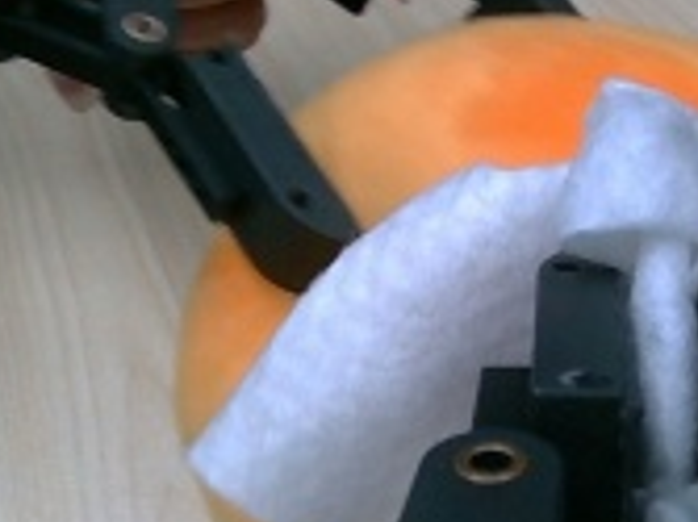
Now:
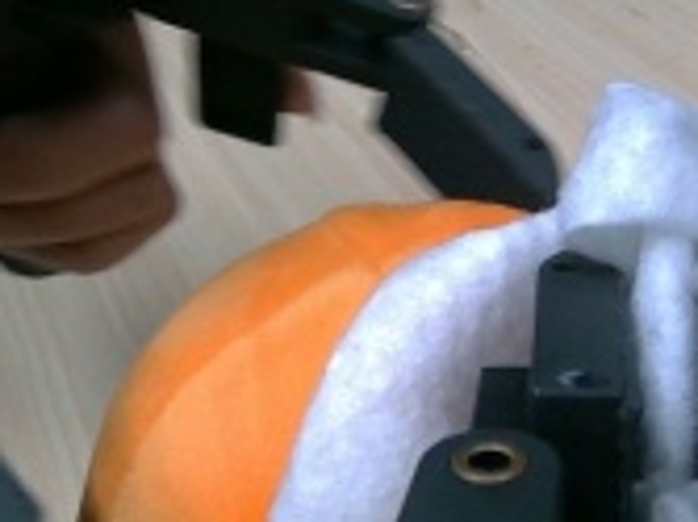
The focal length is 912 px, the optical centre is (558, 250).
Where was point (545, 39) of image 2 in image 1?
out of view
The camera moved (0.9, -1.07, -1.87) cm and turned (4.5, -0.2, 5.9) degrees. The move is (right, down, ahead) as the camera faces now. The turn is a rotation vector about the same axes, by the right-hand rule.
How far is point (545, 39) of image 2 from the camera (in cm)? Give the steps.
In image 1: out of view, so can't triangulate
Depth ≈ 42.8 cm
